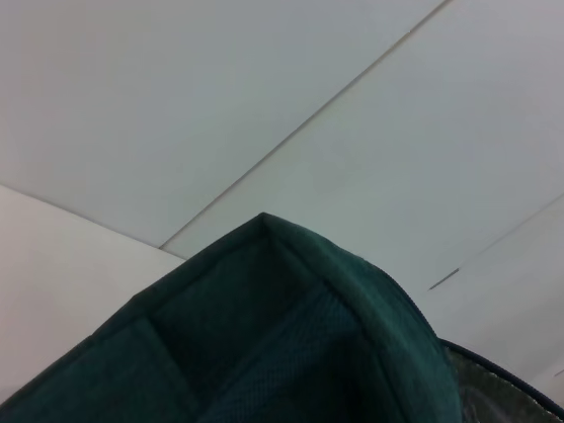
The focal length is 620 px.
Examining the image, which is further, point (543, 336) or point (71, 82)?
point (543, 336)

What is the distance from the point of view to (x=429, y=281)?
72.8 centimetres

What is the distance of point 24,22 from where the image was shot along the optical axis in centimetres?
31.4

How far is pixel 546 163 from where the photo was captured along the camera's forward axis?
0.622 meters

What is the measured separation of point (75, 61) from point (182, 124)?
0.275 ft

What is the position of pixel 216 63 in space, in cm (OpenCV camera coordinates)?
(-4.0, -9.1, 37.8)

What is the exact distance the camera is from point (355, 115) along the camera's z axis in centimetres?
46.1

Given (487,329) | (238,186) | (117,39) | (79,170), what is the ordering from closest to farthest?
(117,39) < (79,170) < (238,186) < (487,329)

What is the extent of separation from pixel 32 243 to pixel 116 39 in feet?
0.430

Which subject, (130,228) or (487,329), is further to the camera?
(487,329)

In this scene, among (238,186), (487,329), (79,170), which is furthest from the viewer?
(487,329)

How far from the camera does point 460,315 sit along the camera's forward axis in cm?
84.9

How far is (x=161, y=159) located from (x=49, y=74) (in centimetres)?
10.0

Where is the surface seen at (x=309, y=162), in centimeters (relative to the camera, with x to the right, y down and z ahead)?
(2.1, -3.8, 48.2)

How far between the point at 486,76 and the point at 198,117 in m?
0.232

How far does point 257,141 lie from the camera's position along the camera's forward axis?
44.1cm

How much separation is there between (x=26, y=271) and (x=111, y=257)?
86 millimetres

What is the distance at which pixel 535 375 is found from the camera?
49.54 inches

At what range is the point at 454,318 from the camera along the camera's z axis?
84.7cm

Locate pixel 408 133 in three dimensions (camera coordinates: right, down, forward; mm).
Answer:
(102, -63, 501)

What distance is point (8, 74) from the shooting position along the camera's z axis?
33.2cm

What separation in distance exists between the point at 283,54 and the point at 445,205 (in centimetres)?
28.4

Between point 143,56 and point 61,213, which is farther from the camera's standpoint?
point 61,213
